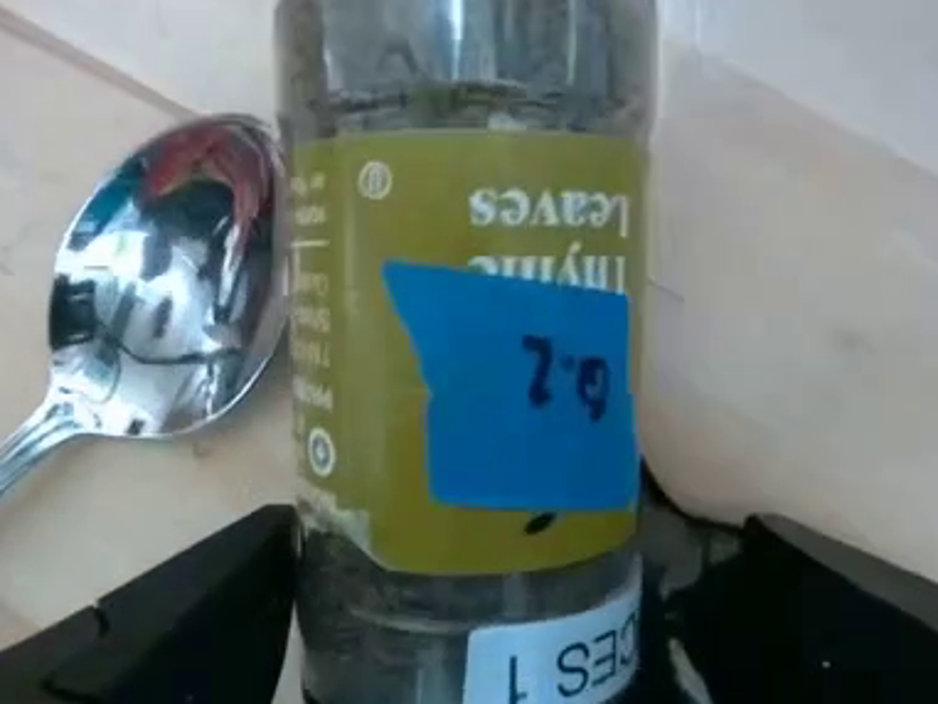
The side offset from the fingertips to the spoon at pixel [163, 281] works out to 5 cm to the left.
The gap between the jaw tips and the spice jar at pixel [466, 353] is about 4 cm.
